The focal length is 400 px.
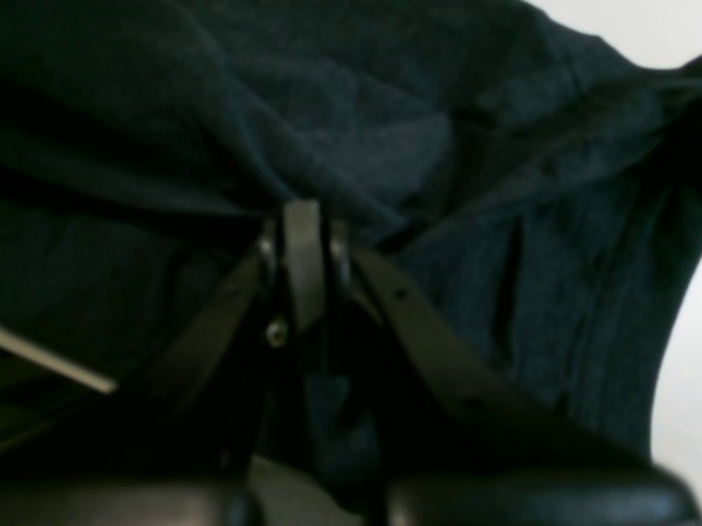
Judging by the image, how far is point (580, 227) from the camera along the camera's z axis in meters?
0.142

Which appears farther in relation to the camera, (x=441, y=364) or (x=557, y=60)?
(x=557, y=60)

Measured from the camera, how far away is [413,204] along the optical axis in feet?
0.452

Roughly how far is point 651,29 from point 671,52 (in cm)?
1.2

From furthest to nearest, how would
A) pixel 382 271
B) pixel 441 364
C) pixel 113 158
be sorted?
pixel 113 158, pixel 382 271, pixel 441 364

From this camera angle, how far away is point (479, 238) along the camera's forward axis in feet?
0.450

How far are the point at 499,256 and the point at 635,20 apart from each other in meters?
0.112

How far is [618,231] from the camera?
0.144 metres

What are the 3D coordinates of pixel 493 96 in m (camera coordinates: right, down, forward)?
(0.048, -0.057, 0.141)

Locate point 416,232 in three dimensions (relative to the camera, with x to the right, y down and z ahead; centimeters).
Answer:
(2.1, -1.0, 13.5)

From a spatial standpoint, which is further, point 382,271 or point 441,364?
point 382,271

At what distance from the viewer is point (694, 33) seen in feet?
0.539

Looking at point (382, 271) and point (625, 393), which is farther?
point (625, 393)

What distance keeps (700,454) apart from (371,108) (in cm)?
17.8

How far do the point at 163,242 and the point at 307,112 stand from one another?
0.214 feet

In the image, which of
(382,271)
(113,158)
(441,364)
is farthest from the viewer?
(113,158)

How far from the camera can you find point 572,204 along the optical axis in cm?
14.2

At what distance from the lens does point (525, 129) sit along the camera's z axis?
140 mm

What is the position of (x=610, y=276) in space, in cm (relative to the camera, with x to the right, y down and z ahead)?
(8.7, 0.5, 14.2)

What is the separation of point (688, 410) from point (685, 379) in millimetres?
12

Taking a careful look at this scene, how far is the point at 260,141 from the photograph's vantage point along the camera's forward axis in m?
0.129

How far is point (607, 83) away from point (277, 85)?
111mm

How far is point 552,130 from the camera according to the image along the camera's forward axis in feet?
0.454
